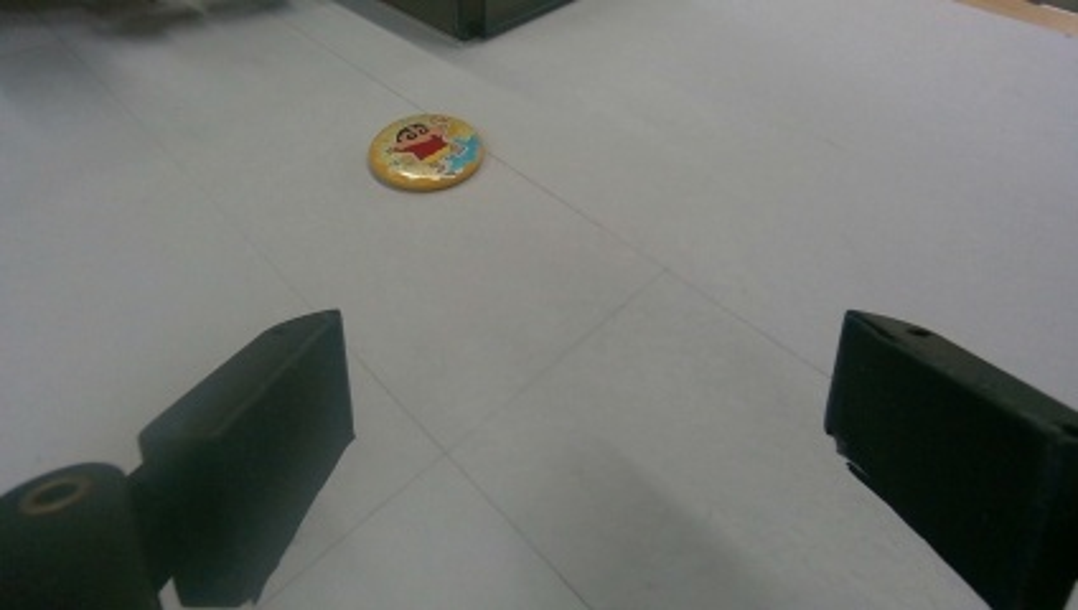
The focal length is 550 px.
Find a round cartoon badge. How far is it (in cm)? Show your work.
Position in the image: (428, 146)
Endpoints: (369, 152), (481, 152)
Size in pixels = 481 − 369 = 112 px
Real size ≈ 4.3 cm
Distance from the camera = focal length × real size / size in pixels = 550 × 4.3 / 112 = 21.1 cm
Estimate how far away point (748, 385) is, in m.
0.157
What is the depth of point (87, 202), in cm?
19.8
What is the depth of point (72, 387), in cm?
15.1
